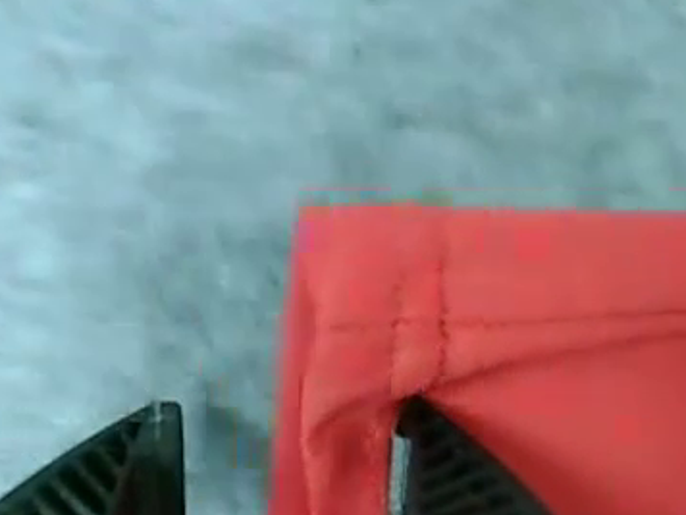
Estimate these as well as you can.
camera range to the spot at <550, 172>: 12.9 cm
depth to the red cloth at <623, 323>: 12.6 cm
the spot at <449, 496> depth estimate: 10.5 cm
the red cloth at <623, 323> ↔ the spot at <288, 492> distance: 5.2 cm
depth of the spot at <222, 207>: 12.5 cm
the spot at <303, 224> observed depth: 12.6 cm
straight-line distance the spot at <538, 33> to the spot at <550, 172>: 1.9 cm
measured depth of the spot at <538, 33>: 12.8 cm
